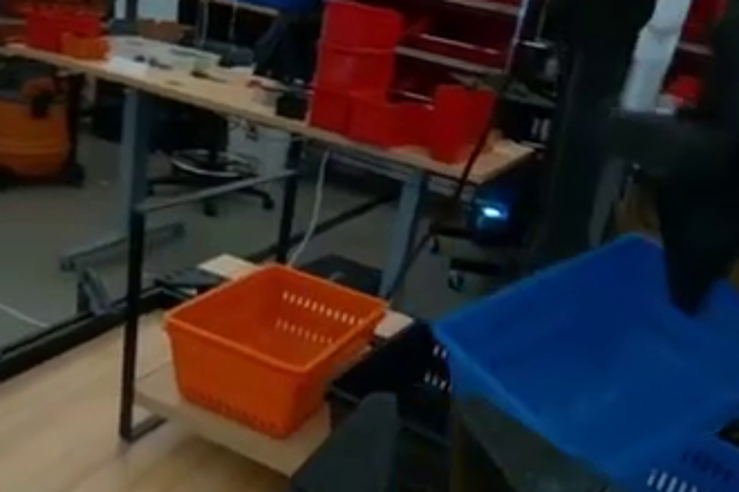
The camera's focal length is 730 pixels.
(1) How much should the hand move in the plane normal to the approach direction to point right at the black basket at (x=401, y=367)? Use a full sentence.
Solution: It's 1.5 cm to the right and 16.9 cm down in the gripper's frame.
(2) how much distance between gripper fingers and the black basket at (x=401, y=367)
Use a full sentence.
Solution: From the fingertips, the distance to the black basket at (x=401, y=367) comes to 42.0 cm.
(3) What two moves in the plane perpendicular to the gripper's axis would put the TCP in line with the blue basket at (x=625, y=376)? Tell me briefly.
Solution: Move 14.0 cm to the right and 12.7 cm down.
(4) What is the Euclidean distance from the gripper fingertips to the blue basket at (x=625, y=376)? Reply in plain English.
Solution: Straight-line range from the fingertips to the blue basket at (x=625, y=376): 34.1 cm.
